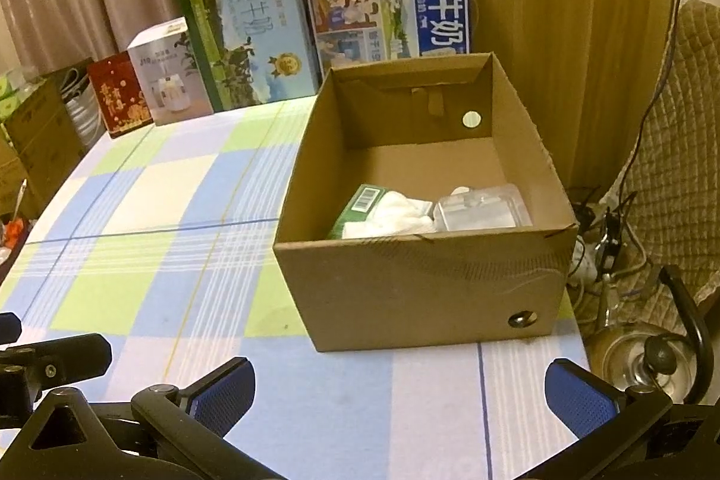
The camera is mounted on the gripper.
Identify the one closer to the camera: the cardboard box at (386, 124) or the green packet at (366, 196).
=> green packet
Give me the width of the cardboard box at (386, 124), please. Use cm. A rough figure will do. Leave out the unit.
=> 22
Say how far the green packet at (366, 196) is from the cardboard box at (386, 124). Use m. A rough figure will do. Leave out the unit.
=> 0.19
